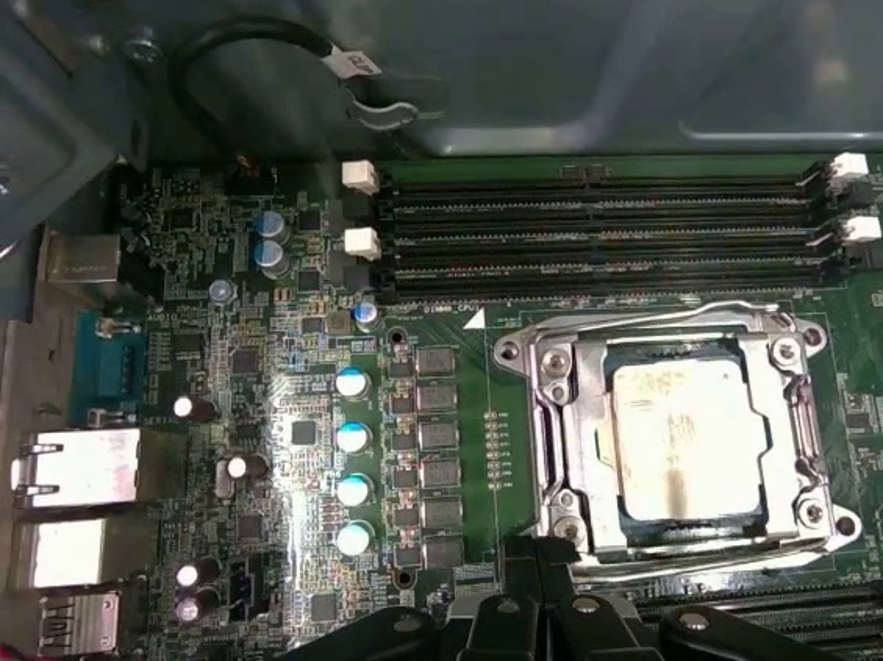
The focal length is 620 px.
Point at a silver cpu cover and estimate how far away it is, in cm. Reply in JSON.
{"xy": [675, 441], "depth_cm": 17.2}
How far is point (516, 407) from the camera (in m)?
0.179
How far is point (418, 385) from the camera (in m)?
0.175
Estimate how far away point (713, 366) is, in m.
0.178
